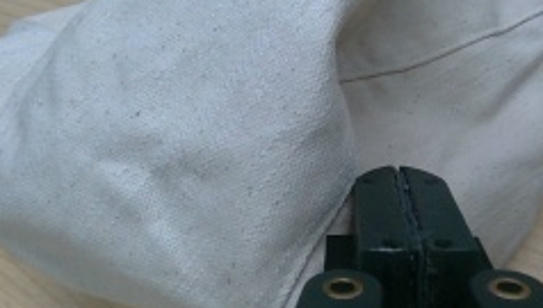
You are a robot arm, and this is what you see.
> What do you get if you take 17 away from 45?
Taking 17 away from 45 leaves 28.
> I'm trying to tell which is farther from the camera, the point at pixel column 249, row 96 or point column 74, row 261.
Point column 74, row 261
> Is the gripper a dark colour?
Yes, it's black.
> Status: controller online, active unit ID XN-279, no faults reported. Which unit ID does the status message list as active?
XN-279
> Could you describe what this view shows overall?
A piece of off-white woven cloth with small dark flecks fills most of the view, with a seam or crease line running across part of it. A black gripper with two fingers reaches in from the bottom right. Bits of a light tan, wood-like surface show at the corners.
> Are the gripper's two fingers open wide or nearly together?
Nearly together
